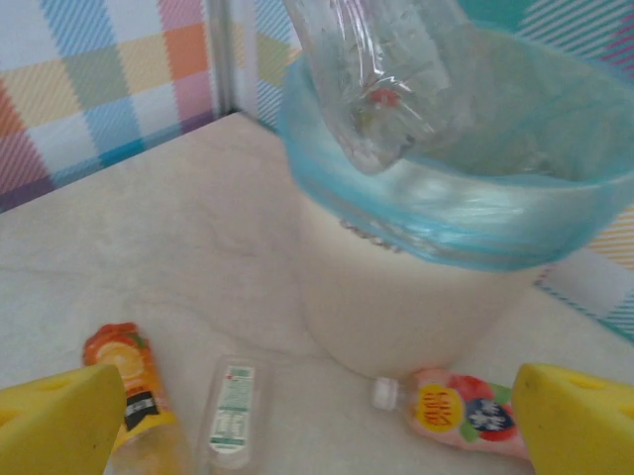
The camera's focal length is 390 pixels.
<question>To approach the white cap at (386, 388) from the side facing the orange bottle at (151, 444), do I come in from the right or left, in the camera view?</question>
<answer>Left</answer>
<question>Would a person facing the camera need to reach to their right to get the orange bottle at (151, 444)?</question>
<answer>Yes</answer>
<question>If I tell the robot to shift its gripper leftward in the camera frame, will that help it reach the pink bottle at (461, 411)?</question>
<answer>No</answer>
